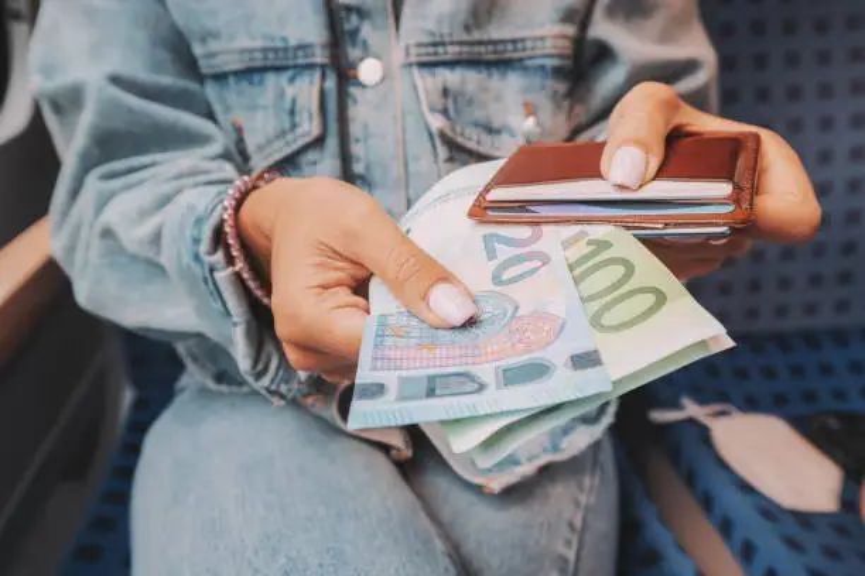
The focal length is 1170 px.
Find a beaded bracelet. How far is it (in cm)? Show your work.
Position in the image: (232, 229)
Edges: (242, 177), (253, 295)
Size in pixels = sqrt((253 - 242)^2 + (295 - 177)^2) = 119 px
Physical size ≈ 4.8 cm
Distance = focal length * physical size / size in pixels = 1170 * 4.8 / 119 = 47.2 cm
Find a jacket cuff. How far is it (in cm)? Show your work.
Position in the image: (224, 301)
Edges: (187, 194), (274, 400)
Size in pixels = sqrt((274 - 187)^2 + (400 - 194)^2) = 224 px
Physical size ≈ 9.3 cm
Distance = focal length * physical size / size in pixels = 1170 * 9.3 / 224 = 48.6 cm
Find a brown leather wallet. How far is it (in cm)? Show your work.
Position in the image: (657, 205)
Edges: (479, 194), (754, 180)
Size in pixels = sqrt((754 - 479)^2 + (194 - 180)^2) = 275 px
Physical size ≈ 10.2 cm
Distance = focal length * physical size / size in pixels = 1170 * 10.2 / 275 = 43.4 cm
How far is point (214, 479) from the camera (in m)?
0.50
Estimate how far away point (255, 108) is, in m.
0.55
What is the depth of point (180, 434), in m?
0.53
